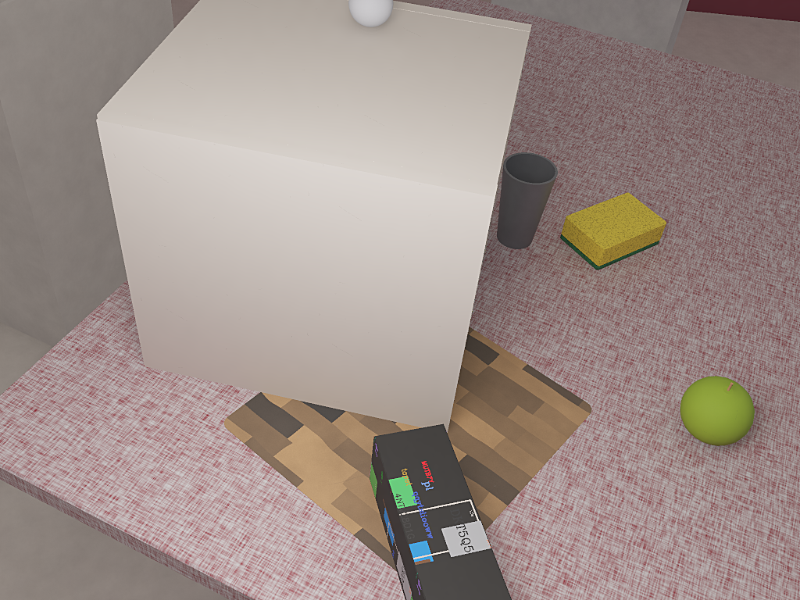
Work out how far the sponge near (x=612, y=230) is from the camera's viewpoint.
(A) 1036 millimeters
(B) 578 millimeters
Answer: (A) 1036 millimeters
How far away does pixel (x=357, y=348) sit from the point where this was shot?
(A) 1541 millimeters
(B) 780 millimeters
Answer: (B) 780 millimeters
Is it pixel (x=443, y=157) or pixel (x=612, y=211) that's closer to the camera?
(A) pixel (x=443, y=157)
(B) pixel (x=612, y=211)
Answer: (A) pixel (x=443, y=157)
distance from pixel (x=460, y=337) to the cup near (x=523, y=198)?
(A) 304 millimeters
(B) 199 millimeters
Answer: (A) 304 millimeters
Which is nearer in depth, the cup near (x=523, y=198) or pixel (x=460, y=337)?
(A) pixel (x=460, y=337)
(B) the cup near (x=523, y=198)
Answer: (A) pixel (x=460, y=337)
